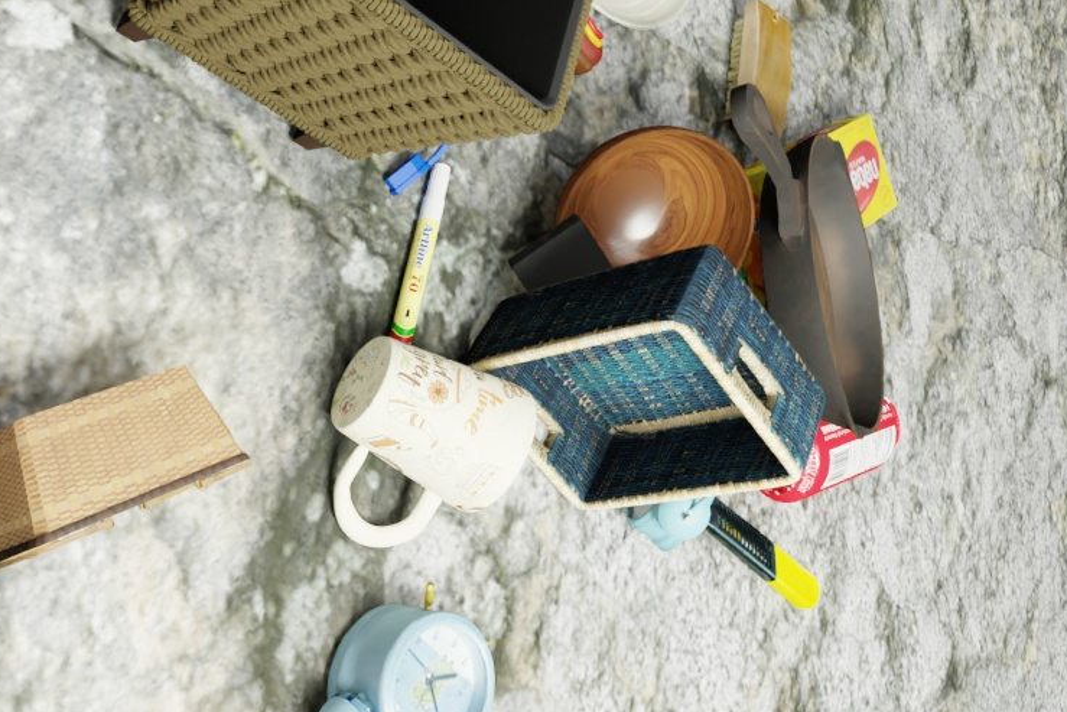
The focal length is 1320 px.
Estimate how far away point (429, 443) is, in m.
0.73
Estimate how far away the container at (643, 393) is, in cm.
83.2
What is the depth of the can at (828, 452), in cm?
106.1
